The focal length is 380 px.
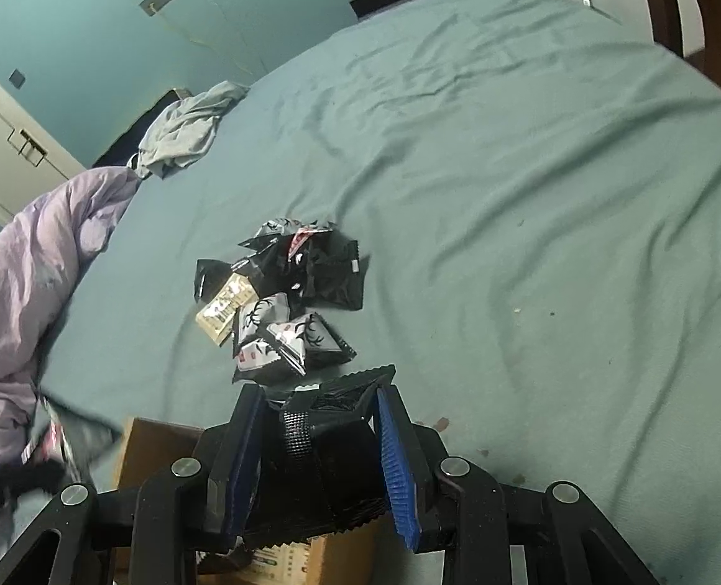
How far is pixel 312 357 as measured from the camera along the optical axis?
27.4cm

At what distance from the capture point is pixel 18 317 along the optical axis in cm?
50.1

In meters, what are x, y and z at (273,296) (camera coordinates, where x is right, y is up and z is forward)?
(-0.075, -0.003, 0.326)

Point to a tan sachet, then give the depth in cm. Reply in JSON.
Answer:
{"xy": [223, 308], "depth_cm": 36.5}

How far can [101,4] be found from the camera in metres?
1.068

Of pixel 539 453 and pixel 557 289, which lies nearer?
pixel 539 453

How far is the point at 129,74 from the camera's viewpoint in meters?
1.385

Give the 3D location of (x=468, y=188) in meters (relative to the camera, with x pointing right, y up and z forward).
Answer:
(0.097, 0.091, 0.322)

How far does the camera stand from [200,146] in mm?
701

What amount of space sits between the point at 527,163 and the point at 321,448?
302 mm

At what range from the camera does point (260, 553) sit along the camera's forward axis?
22.1cm

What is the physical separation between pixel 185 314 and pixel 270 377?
0.180 m

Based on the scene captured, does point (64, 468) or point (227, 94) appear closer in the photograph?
point (64, 468)

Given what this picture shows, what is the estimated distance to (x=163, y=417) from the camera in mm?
331

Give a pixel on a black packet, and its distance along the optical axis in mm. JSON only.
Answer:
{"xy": [326, 473], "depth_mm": 105}

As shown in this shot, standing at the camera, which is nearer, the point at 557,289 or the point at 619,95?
the point at 557,289

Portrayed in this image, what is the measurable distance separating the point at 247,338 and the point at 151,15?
1.779 meters

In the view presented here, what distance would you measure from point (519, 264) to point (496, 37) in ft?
1.378

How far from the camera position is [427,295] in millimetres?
284
